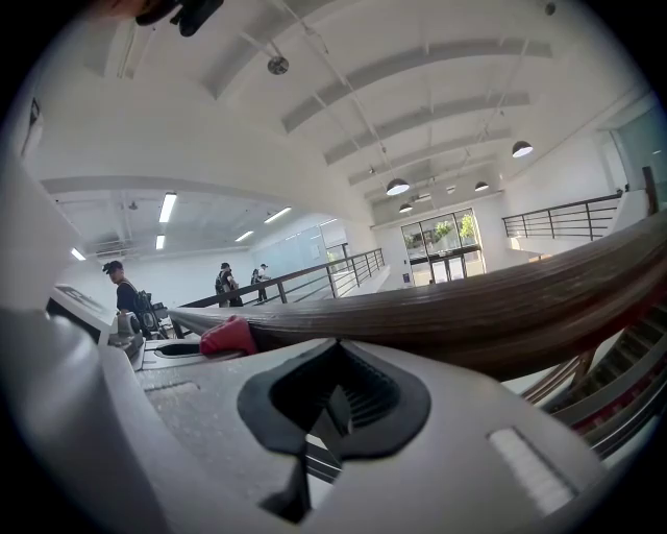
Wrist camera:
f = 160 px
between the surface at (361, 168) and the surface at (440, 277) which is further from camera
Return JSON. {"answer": "surface at (440, 277)"}
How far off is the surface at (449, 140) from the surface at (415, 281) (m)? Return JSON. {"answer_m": 5.72}
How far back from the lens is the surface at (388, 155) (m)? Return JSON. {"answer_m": 3.88}
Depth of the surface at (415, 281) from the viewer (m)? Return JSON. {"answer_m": 6.93}
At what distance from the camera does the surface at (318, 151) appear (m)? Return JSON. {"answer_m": 3.31}
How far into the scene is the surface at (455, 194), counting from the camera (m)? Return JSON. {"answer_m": 4.73}
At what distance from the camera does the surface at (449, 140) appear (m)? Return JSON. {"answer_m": 3.18}
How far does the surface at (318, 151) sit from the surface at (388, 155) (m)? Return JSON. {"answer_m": 2.03}
